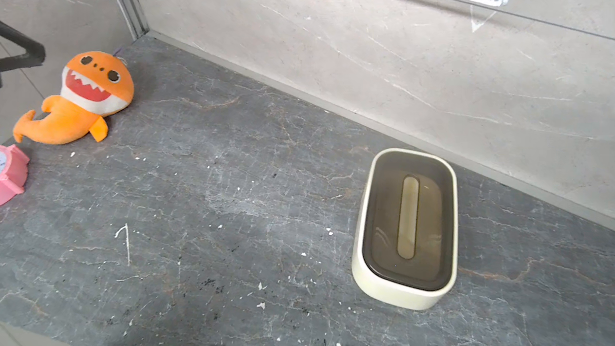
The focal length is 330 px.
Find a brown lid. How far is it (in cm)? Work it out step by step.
Pixel: (404, 228)
Endpoints: (404, 284), (419, 155)
Apparent size = √((419 - 404)² + (284 - 155)²) = 130 px
Physical size ≈ 18.1 cm
Distance = focal length × physical size / apparent size = 330 × 18.1 / 130 = 45.9 cm
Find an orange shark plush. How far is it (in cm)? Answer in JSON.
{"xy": [78, 99], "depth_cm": 59.2}
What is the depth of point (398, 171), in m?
0.47
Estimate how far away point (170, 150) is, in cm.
60.4
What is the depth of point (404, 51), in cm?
51.1
